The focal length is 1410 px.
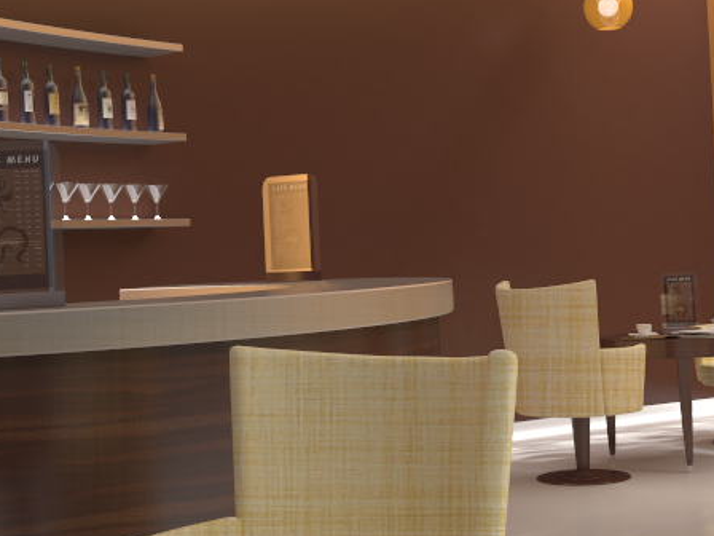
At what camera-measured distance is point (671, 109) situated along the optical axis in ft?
31.3

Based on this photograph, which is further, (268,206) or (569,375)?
(569,375)

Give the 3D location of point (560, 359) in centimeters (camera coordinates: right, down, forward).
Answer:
(99, 45, 691)

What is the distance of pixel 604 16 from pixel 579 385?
265 centimetres

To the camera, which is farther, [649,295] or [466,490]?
[649,295]

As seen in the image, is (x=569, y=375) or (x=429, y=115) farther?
(x=429, y=115)

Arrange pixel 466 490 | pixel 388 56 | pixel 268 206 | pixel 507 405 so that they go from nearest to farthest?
pixel 507 405, pixel 466 490, pixel 268 206, pixel 388 56

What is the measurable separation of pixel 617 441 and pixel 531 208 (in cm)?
155

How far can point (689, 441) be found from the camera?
285 inches

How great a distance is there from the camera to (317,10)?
8.03 metres

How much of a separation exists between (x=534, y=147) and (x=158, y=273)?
114 inches

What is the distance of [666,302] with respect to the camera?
7.68 metres

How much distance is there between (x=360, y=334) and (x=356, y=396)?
0.96m

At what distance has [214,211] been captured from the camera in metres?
7.48

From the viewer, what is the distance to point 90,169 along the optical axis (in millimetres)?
6836

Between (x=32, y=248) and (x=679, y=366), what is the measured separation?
4.49 meters

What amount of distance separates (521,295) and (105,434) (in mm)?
3898

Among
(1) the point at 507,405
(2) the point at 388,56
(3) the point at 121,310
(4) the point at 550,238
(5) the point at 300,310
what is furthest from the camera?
(4) the point at 550,238

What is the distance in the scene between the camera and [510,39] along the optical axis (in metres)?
8.89

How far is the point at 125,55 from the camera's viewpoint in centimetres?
704

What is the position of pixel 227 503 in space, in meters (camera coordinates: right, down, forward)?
(-0.32, 0.58, 3.51)

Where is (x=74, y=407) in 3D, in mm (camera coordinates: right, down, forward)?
(-662, 326, 3333)

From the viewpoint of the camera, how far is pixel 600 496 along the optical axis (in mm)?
6693
